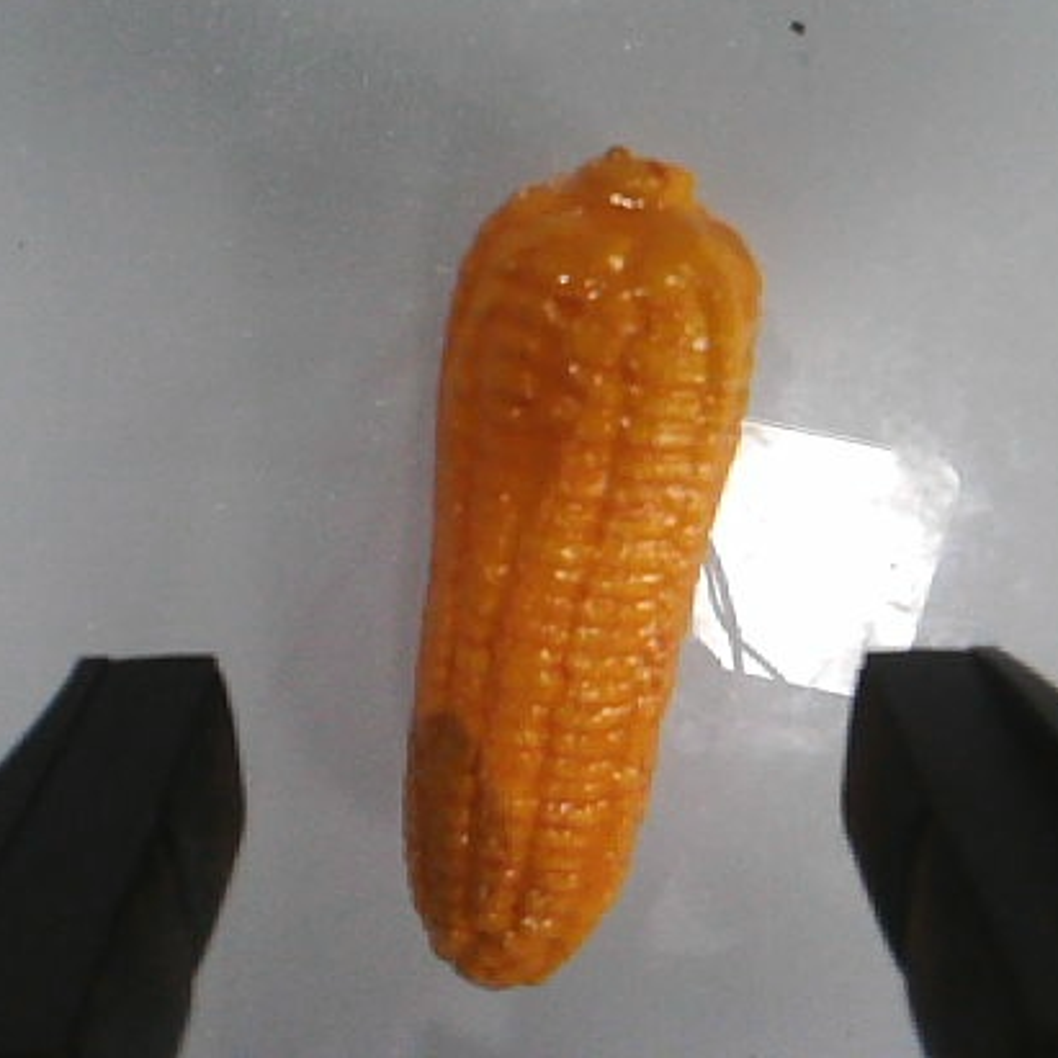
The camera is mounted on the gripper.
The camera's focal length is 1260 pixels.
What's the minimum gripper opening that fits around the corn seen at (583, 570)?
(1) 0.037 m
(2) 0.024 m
1

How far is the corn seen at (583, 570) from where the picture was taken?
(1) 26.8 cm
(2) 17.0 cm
2

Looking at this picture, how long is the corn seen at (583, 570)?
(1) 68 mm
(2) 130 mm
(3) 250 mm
2

